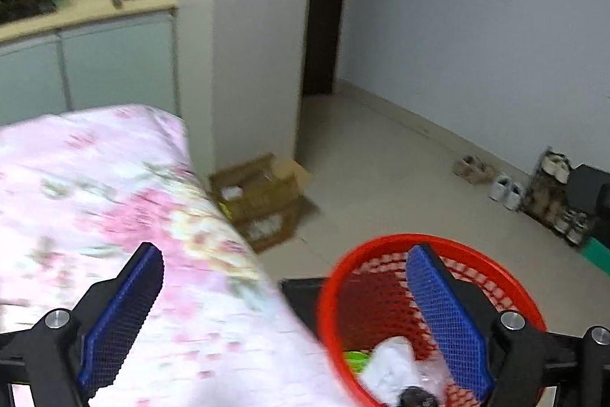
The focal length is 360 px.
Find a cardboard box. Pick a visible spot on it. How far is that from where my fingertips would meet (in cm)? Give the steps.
Where the fingertips would meet: pixel (281, 248), depth ≈ 13.1 cm
Cardboard box: pixel (258, 195), depth ≈ 106.1 cm
Ahead = object depth - fingertip depth = 106.1 - 13.1 = 93.0 cm
Right of the fingertips ≈ -7.1 cm
Down from the fingertips ≈ 8.4 cm
Straight-line distance = √(ahead² + right² + down²) = √(93.0² + (-7.1)² + 8.4²) = 93.6 cm
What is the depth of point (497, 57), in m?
1.513
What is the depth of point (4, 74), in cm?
77.7
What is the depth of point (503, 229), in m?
1.292
